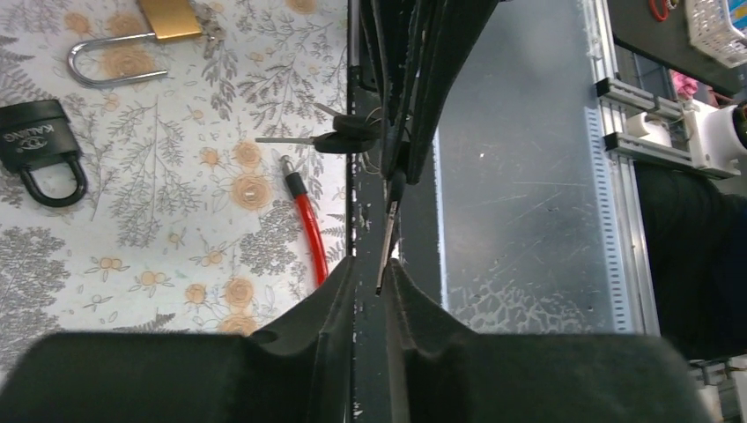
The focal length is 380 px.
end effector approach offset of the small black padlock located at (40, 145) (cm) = 16.2
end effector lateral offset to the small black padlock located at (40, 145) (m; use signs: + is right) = -0.277
